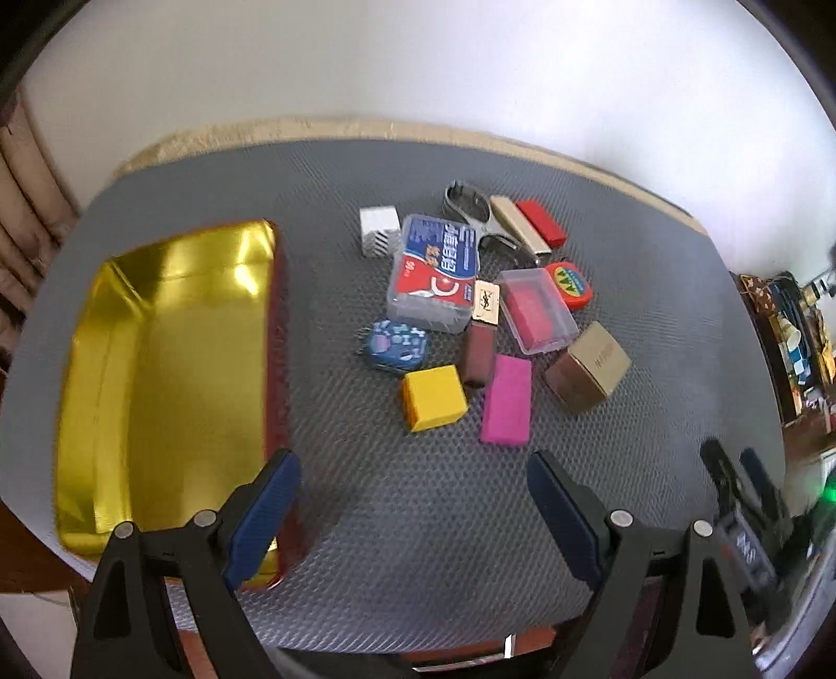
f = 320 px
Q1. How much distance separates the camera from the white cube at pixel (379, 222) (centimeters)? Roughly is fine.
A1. The depth is 24 centimeters.

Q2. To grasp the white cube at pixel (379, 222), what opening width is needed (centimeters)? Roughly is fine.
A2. It's about 3 centimeters across.

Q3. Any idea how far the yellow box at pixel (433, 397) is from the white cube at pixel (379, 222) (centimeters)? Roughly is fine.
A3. approx 15 centimeters

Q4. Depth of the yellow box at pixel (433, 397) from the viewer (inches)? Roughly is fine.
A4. It's roughly 8 inches from the lens.

